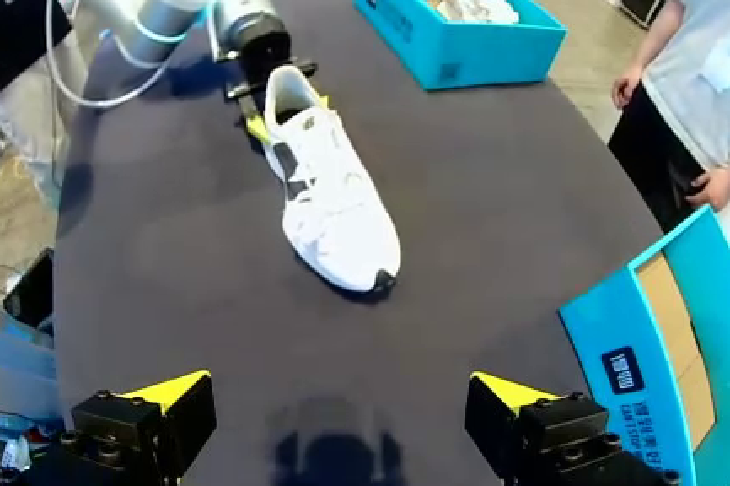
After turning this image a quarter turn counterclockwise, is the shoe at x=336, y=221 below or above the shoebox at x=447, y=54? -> Below.
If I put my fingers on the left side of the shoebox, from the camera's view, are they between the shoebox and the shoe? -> Yes.
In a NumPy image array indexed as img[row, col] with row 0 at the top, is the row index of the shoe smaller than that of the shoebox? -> No.
